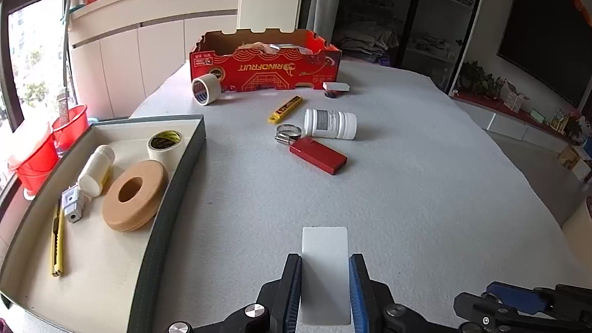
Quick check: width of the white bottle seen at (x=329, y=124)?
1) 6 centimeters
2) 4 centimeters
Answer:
2
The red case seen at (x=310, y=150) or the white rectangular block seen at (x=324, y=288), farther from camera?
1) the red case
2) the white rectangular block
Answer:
1
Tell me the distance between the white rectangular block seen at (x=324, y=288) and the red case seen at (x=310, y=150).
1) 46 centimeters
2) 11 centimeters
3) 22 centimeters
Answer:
3
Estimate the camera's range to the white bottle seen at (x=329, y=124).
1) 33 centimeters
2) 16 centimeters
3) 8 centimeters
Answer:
1
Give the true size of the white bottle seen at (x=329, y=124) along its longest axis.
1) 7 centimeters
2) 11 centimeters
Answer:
1
